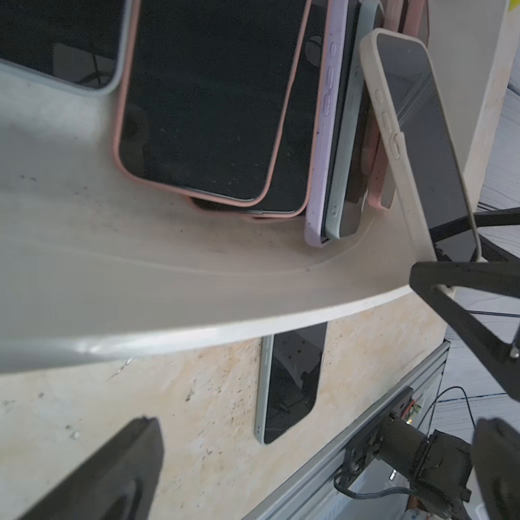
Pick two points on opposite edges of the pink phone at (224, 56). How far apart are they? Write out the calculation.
Physical size ≈ 8.3 cm
Edges: (129, 45), (300, 66)
Size in pixels = √((300 - 129)² + (66 - 45)²) = 172 px
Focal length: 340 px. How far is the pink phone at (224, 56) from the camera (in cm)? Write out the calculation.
Depth = focal length · physical size / size in pixels = 340 · 8.3 / 172 = 16.4 cm
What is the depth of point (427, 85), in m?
0.212
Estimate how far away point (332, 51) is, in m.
0.190
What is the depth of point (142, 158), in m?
0.147
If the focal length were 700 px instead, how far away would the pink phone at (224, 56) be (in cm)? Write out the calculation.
Depth = focal length · physical size / size in pixels = 700 · 8.3 / 172 = 33.8 cm
